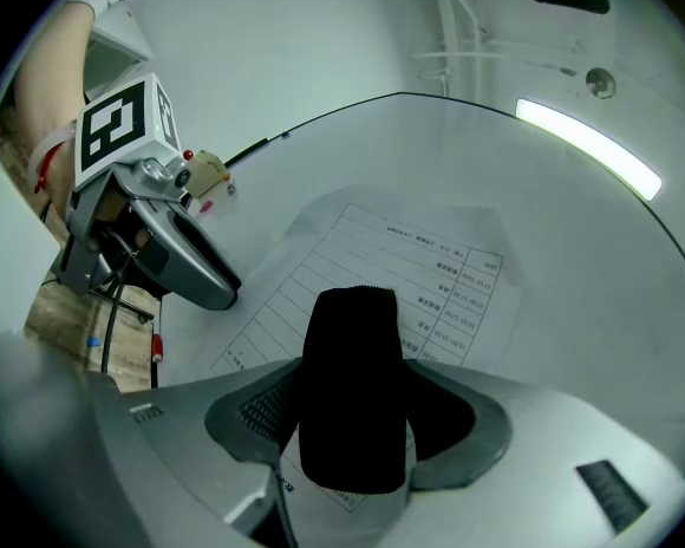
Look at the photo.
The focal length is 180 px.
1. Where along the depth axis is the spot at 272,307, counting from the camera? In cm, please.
That's 14.9 cm.
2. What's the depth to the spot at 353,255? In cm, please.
Estimated at 15.4 cm.
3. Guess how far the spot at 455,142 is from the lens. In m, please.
Maybe 0.221 m.
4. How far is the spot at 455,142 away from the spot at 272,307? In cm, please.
Around 35.7 cm, point to point.
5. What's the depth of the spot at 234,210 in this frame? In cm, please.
That's 28.3 cm.
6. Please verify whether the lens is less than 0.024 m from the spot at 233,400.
no
